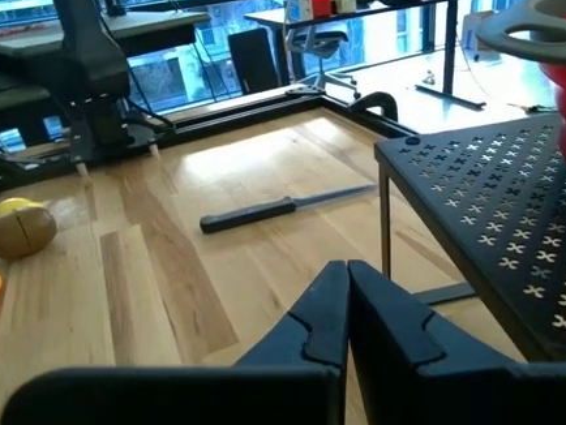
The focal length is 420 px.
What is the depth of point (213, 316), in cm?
34.7
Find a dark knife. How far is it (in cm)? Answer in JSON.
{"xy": [284, 206], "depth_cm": 47.3}
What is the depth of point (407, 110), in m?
3.37
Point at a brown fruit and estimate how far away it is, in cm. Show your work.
Position in the image: (18, 232)
Opposite edges: (12, 210), (27, 254)
Apparent span = sqrt((27 - 12)^2 + (254 - 210)^2) = 46 px
Real span: about 5.0 cm
Distance from the camera = focal length * real span / apparent span = 420 * 5.0 / 46 = 45.7 cm
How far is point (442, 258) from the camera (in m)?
0.38
